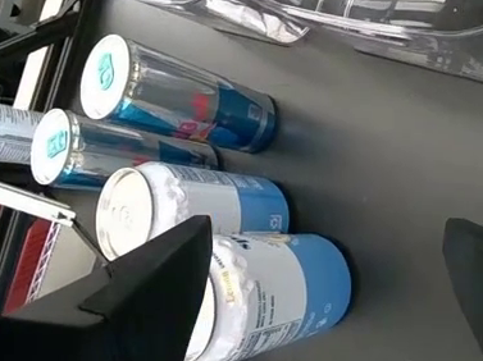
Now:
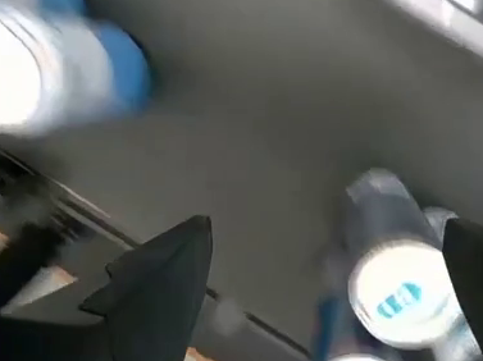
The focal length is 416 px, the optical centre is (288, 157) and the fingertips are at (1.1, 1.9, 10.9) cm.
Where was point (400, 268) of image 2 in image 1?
out of view
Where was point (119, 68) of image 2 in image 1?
[321, 285]
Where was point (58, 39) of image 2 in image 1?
[244, 257]
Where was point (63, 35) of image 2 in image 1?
[250, 251]
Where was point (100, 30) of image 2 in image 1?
[300, 243]
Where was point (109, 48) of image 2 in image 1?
[308, 263]
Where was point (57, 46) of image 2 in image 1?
[241, 268]
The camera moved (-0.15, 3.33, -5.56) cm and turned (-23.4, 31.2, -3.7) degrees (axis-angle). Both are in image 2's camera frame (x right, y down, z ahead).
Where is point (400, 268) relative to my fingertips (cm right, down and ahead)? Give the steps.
Same point in image 1: out of view, so can't triangulate
Depth ≈ 19.4 cm
Right of the camera = (x - centre x) × depth / focal length = (400 - 288) × 19.4 / 416 = 5.2 cm
Down from the camera = (y - centre y) × depth / focal length = (268 - 157) × 19.4 / 416 = 5.2 cm
From the fingertips = (right, down, depth) - fingertips = (5.2, 5.2, 19.4) - (1.1, 1.9, 10.9) = (4.1, 3.3, 8.5) cm
Between the fingers? no
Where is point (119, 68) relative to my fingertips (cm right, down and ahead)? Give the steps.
Same point in image 1: (321, 285)
Lens distortion: small
With the camera's turn undone = (321, 285) rotated by (23.4, -31.2, 3.7) degrees = (76, 105)
Shift in x = 76 - 119 = -43 px
Pixels from centre = 76 - 288 = -212 px
Depth = (focal length × move right - pixels from centre × move ahead) / shift = (416 × (-0.15) - (-212) × (-5.56)) / (-43) = (-62.4 - 1178.72) / (-43) = -1241.12 / (-43) = 28.9 cm
Right of the camera = (x - centre x) × depth / focal length = (119 - 288) × 28.9 / 416 = -11.7 cm
Down from the camera = (y - centre y) × depth / focal length = (68 - 157) × 28.9 / 416 = -6.2 cm
From the fingertips = (right, down, depth) - fingertips = (-11.7, -6.2, 28.9) - (1.1, 1.9, 10.9) = (-12.8, -8.1, 18.0) cm
Between the fingers? no
